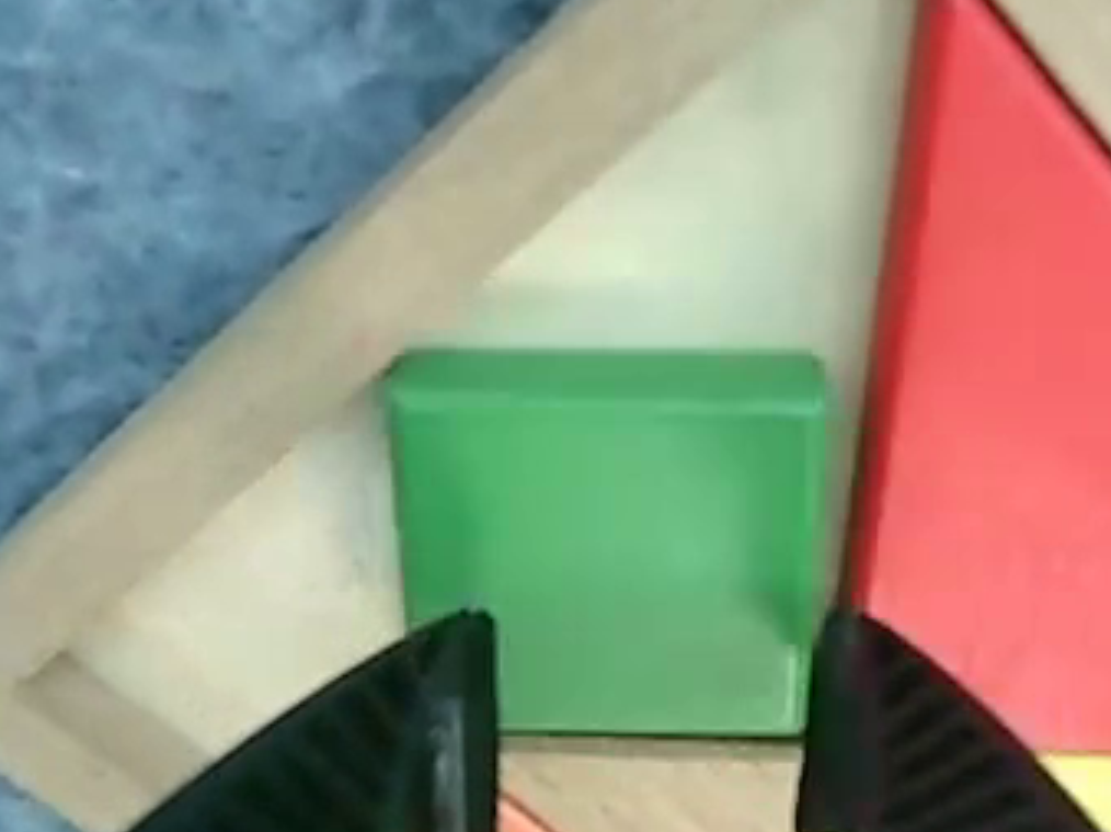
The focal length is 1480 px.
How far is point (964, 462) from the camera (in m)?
0.119
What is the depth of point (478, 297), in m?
0.120
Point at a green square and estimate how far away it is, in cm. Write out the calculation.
Pixel: (622, 504)
Edges: (404, 540), (828, 545)
Size in pixels = √((828 − 404)² + (545 − 540)²) = 424 px
Actual size ≈ 3.5 cm
Depth = focal length × actual size ÷ size in pixels = 1480 × 3.5 ÷ 424 = 12.2 cm
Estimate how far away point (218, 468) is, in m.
0.124
